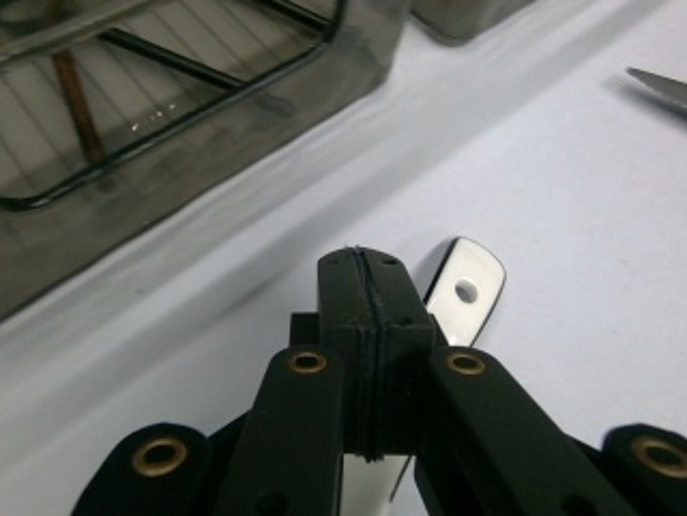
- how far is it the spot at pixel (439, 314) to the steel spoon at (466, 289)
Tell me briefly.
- About 3.1 centimetres.
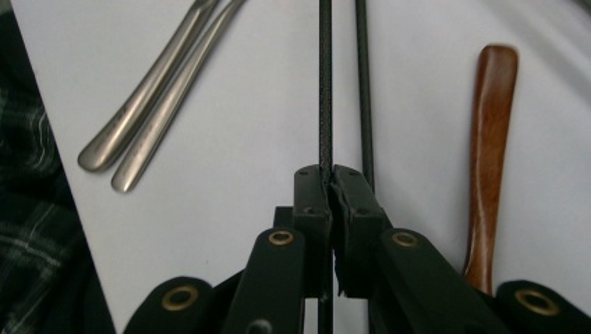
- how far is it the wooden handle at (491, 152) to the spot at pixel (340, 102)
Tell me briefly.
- About 6.8 centimetres.
